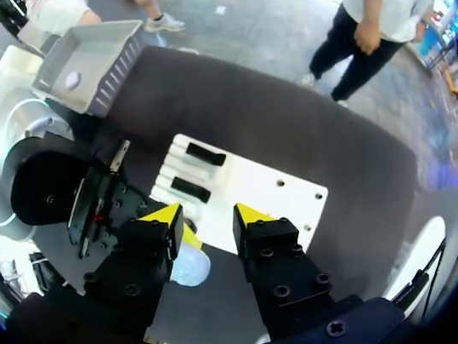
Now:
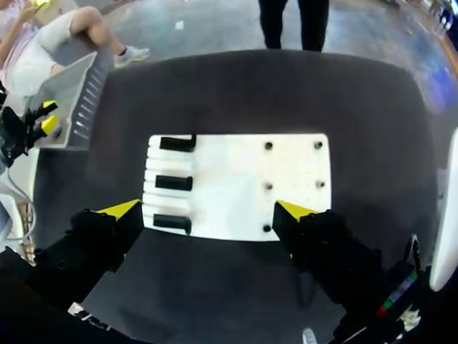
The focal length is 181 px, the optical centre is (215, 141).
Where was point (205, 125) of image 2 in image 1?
[232, 143]
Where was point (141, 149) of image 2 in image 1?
[164, 142]
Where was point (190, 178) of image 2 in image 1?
[209, 192]
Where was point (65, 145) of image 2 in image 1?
[85, 110]
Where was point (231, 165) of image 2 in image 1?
[244, 189]
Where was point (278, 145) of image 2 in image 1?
[288, 185]
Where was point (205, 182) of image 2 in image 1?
[220, 198]
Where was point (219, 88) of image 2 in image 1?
[256, 113]
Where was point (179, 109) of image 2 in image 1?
[212, 118]
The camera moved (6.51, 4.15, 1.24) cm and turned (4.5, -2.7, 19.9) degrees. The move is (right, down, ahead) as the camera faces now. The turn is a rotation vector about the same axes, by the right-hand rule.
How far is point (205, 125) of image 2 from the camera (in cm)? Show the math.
Same point in image 1: (232, 143)
Lens distortion: small
Without the rotation = (232, 143) rotated by (-4.5, 2.7, -19.9) degrees = (243, 150)
Disparity in x = 243 − 205 = 38 px
Pixels from centre = 243 − 215 = 28 px
Depth = (focal length × move right − pixels from centre × move ahead) ÷ disparity = (181 × 6.51 − 28 × 1.24) ÷ 38 = (1178.31 − 34.72) ÷ 38 = 1143.59 ÷ 38 = 30.1 cm
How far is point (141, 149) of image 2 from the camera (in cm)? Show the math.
Same point in image 1: (164, 142)
Lens distortion: too large to triangulate
Depth by eye ≈ 30.5 cm
